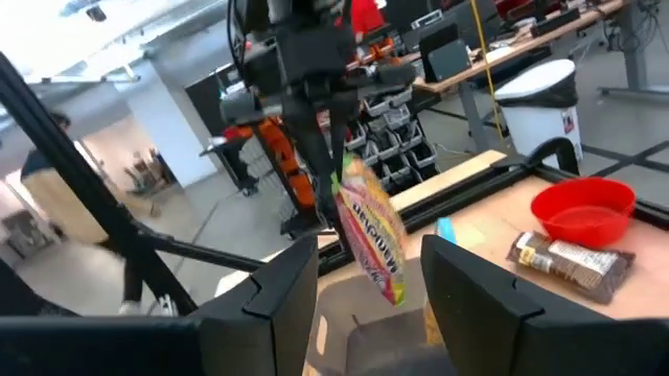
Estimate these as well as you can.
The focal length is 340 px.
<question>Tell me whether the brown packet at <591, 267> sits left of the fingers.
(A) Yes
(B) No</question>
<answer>(B) No</answer>
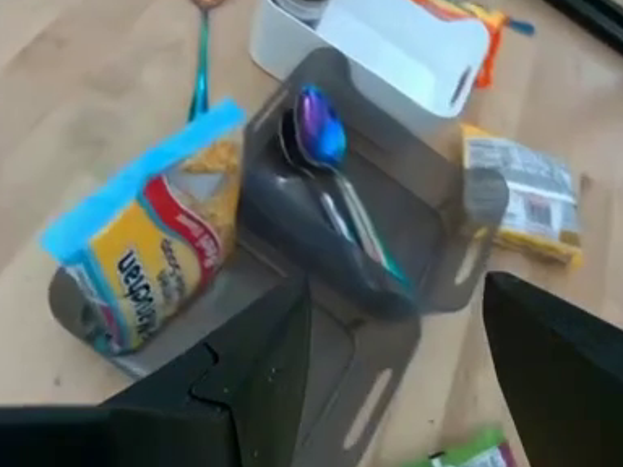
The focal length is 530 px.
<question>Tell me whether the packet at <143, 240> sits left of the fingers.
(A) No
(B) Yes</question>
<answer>(B) Yes</answer>
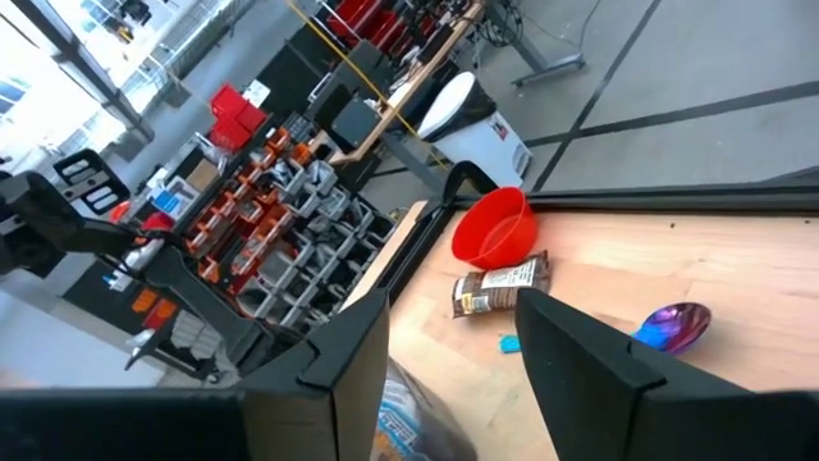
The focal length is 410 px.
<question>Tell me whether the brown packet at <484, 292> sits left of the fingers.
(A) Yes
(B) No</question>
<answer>(B) No</answer>
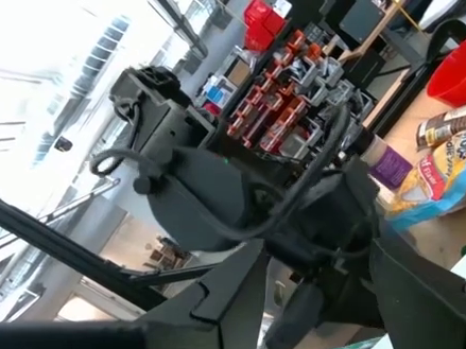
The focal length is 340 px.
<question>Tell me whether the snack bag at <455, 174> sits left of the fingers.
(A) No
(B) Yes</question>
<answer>(A) No</answer>
